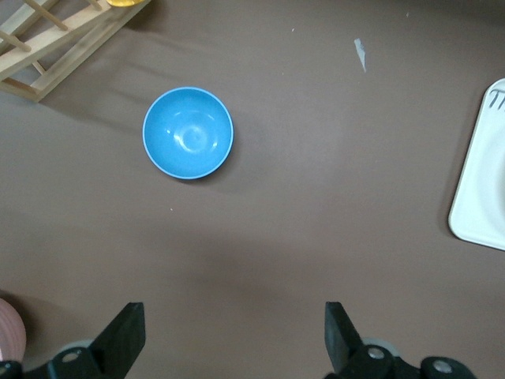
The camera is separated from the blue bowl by 486mm.
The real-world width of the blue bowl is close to 135mm.
